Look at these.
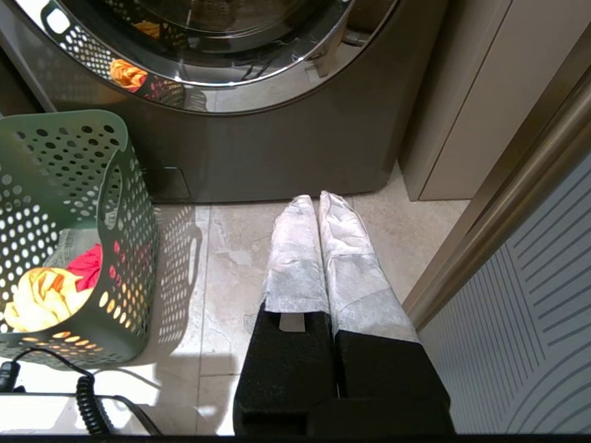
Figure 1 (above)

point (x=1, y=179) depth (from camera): 27.4 inches
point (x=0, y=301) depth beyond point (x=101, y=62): 3.7 inches
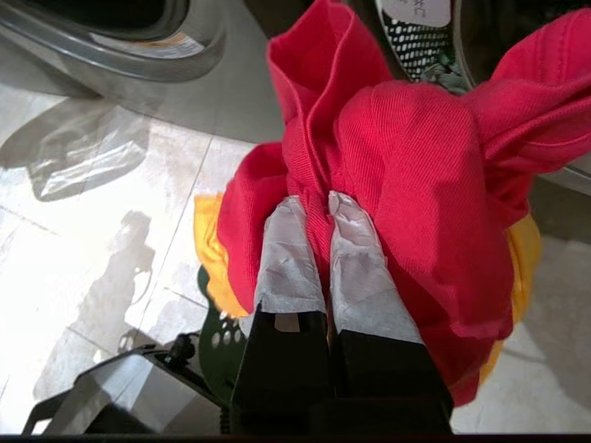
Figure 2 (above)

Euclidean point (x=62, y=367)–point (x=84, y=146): 23.0 inches
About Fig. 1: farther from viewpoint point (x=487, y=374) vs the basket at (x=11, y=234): The basket at (x=11, y=234)
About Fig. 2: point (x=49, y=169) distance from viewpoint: 43.8 inches
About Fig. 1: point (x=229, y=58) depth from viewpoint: 25.4 inches
